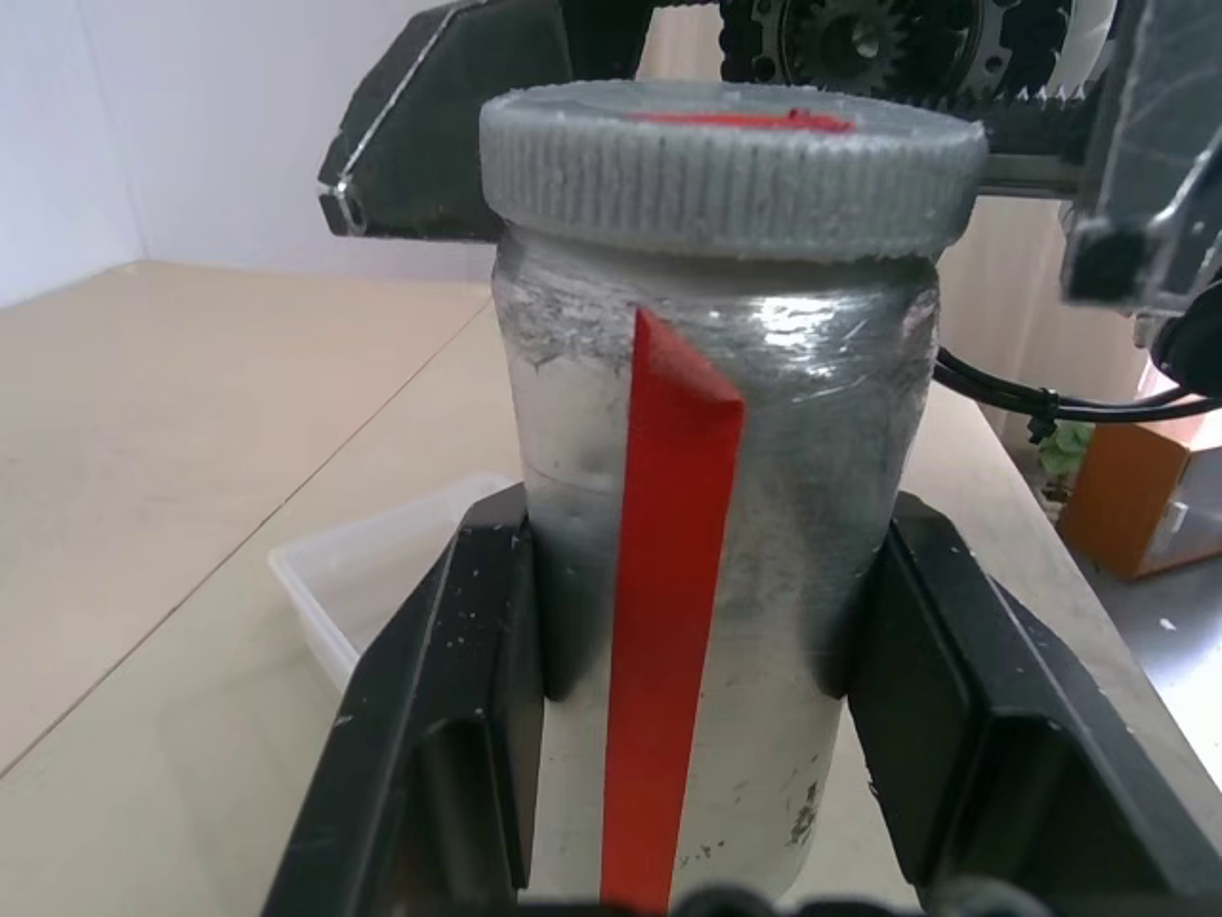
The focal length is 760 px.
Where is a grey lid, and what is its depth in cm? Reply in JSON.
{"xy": [860, 180], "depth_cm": 5.6}
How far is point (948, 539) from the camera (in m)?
0.076
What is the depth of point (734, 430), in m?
0.062
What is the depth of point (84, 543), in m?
0.338
